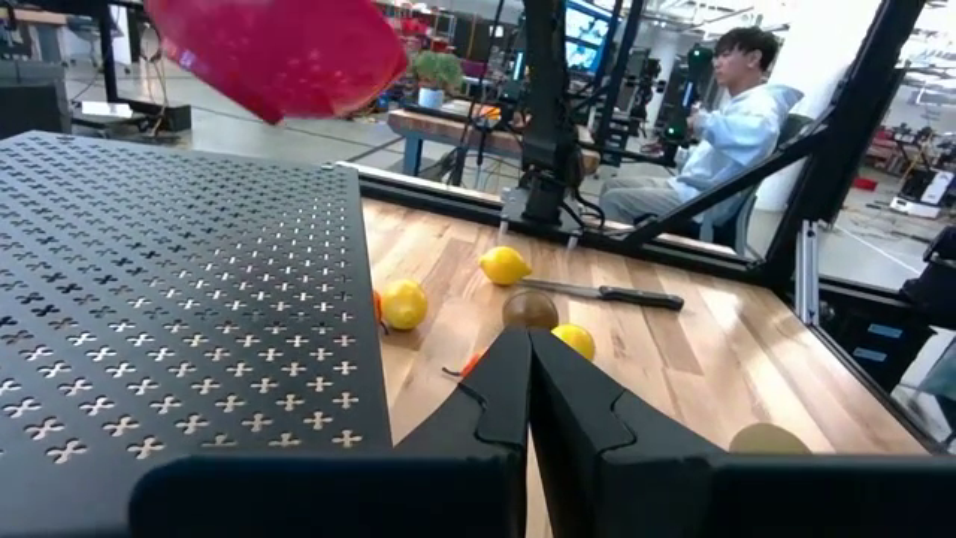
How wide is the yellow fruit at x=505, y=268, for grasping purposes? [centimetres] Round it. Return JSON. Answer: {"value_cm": 5}
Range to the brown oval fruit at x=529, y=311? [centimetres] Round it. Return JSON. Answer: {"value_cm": 44}
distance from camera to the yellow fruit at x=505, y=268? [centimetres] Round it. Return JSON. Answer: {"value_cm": 56}
